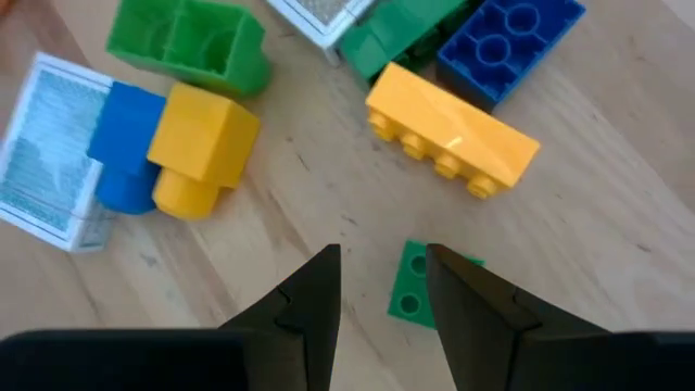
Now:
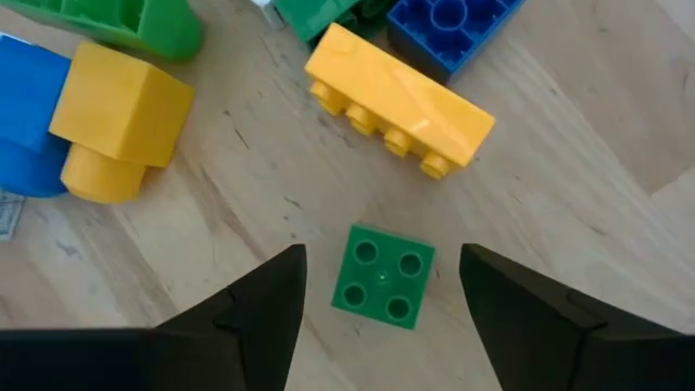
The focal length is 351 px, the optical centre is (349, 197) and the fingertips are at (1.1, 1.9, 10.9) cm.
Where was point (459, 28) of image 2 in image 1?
[503, 63]
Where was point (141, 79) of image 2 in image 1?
[224, 113]
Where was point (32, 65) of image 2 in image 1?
[134, 104]
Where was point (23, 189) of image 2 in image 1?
[121, 207]
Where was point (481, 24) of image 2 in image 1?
[523, 59]
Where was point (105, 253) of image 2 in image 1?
[181, 264]
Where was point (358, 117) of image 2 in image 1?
[414, 144]
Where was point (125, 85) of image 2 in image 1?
[210, 118]
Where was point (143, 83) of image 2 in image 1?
[225, 116]
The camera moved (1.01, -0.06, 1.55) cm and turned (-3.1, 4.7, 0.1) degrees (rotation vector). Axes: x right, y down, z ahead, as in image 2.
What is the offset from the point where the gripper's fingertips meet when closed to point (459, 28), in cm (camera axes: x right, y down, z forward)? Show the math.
In image 1: (503, 63)
Lens distortion: small
With the camera's turn undone = (503, 63) rotated by (3.1, -4.7, -0.1) degrees = (472, 45)
Disparity in y = 45 - 28 = 17 px
Pixels from centre = 45 - 197 = -152 px
Depth = (focal length · move down - pixels from centre · move ahead) / disparity = (351 · (-0.06) - (-152) · 1.55) / 17 = (-21.06 - (-235.6)) / 17 = 214.54 / 17 = 12.6 cm
Right of the camera = (x - centre x) · depth / focal length = (459 - 349) · 12.6 / 351 = 3.9 cm
Down from the camera = (y - centre y) · depth / focal length = (28 - 197) · 12.6 / 351 = -6.1 cm
Offset = (right, down, depth) - fingertips = (3.9, -6.1, 12.6) - (1.1, 1.9, 10.9) = (2.8, -8.0, 1.7) cm
Between the fingers? no
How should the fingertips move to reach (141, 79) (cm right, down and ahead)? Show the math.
In image 1: (224, 113)
Lens distortion: small
With the camera's turn undone = (224, 113) rotated by (3.1, -4.7, -0.1) degrees = (188, 90)
Disparity in x = 188 - 141 = 47 px
Pixels from centre = 188 - 349 = -161 px
Depth = (focal length · move right - pixels from centre · move ahead) / disparity = (351 · 1.01 - (-161) · 1.55) / 47 = (354.51 - (-249.55)) / 47 = 604.06 / 47 = 12.9 cm
Right of the camera = (x - centre x) · depth / focal length = (141 - 349) · 12.9 / 351 = -7.6 cm
Down from the camera = (y - centre y) · depth / focal length = (79 - 197) · 12.9 / 351 = -4.3 cm
Offset = (right, down, depth) - fingertips = (-7.6, -4.3, 12.9) - (1.1, 1.9, 10.9) = (-8.7, -6.2, 2.0) cm
Between the fingers? no
